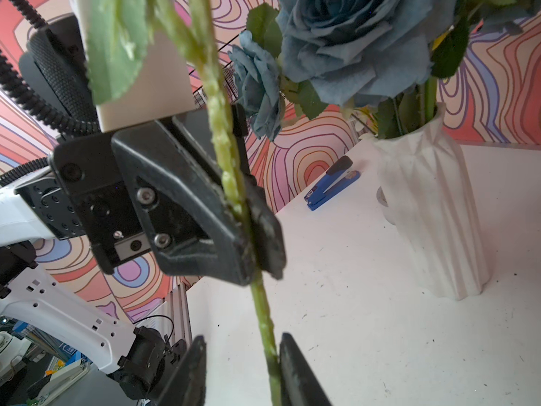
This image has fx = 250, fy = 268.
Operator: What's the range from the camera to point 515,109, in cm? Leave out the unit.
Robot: 50.0
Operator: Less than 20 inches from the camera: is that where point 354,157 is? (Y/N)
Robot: N
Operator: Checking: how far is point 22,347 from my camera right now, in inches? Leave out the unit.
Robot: 34.1
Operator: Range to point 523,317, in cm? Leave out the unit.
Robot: 31.5
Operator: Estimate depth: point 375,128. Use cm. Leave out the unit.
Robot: 25.9
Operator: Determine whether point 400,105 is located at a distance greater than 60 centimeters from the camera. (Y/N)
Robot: N
